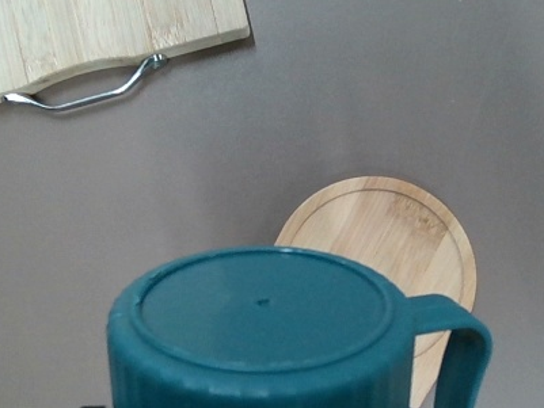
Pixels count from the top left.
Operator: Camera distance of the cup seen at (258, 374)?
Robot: It's roughly 4.1in from the lens.
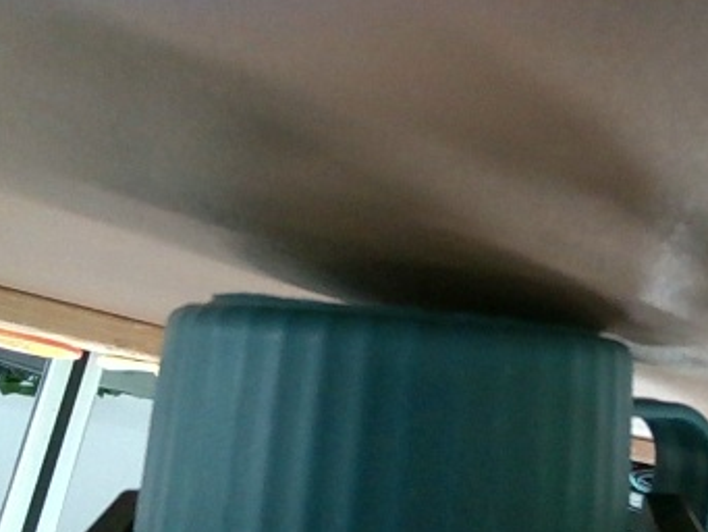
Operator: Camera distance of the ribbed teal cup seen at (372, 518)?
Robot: It's roughly 4.1in from the lens.
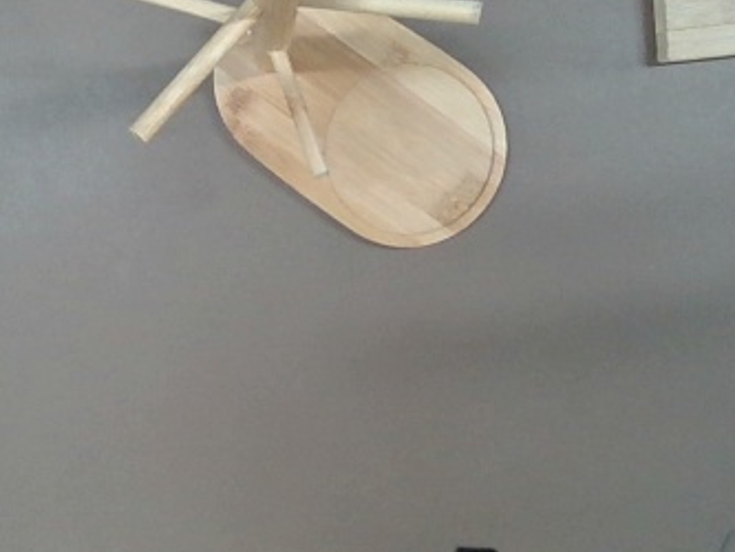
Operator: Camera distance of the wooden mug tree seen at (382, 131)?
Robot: It's roughly 23.9in from the lens.
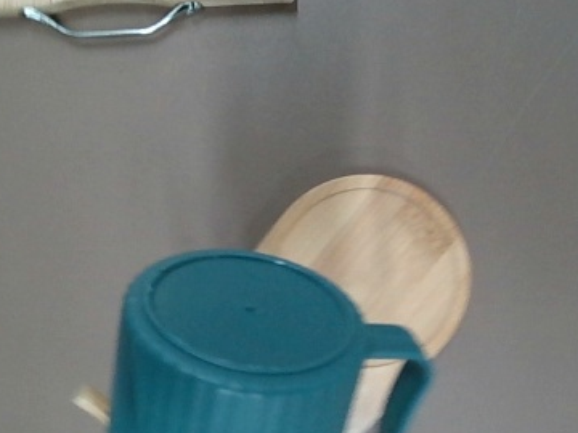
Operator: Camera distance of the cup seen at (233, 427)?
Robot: It's roughly 6.4in from the lens.
